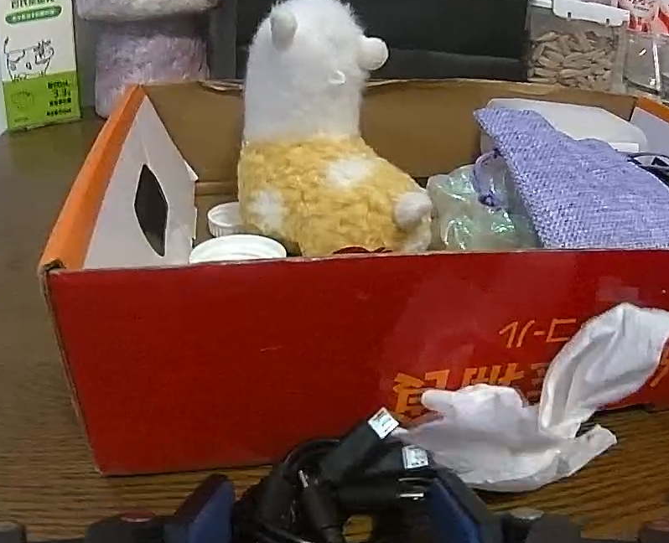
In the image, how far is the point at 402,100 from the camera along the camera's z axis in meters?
0.367

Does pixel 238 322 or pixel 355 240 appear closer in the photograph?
pixel 238 322

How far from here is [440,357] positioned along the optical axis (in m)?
0.169

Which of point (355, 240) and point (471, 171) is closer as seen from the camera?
point (355, 240)

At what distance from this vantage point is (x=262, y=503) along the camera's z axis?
5.70 inches

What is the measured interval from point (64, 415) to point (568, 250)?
17.1cm

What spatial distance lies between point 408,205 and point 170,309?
0.373ft

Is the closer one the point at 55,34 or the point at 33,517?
the point at 33,517

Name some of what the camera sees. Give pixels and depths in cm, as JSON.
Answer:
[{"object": "red cardboard box", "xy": [256, 352], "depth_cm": 15.7}, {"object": "milk carton", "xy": [34, 8], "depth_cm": 48.4}, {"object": "purple woven pouch", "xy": [583, 184], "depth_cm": 24.6}, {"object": "plush alpaca", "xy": [315, 151], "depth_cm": 26.4}, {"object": "crumpled white tissue", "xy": [550, 411], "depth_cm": 15.0}]

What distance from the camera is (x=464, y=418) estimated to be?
153 mm

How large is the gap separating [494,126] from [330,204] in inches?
3.34

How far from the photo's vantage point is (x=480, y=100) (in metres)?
0.372

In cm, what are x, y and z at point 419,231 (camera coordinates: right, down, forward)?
(3.3, -1.6, 24.4)

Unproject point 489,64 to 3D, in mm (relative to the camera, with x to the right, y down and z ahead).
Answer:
(140, -191, 539)

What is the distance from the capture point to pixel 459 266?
153 millimetres

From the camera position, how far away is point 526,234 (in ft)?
0.788

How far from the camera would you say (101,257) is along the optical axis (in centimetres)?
17.0

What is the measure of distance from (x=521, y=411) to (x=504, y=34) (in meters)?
0.466
